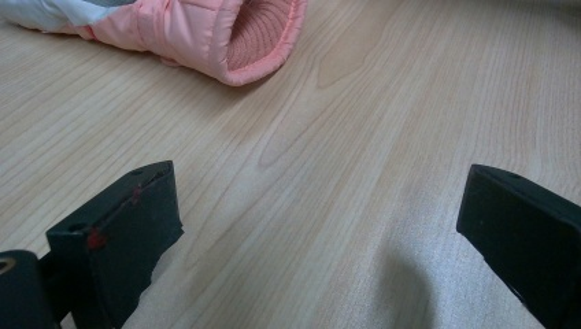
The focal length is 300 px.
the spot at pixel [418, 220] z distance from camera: 11.8 cm.
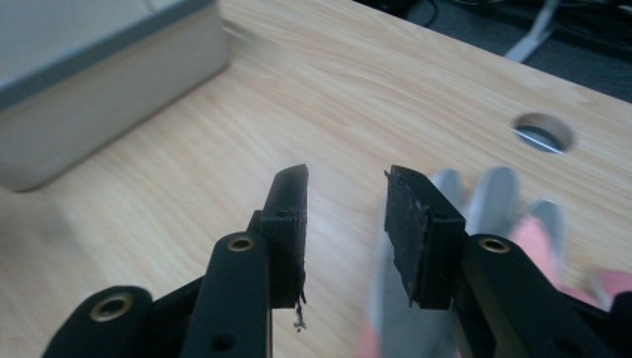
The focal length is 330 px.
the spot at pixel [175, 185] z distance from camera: 27.1 cm.
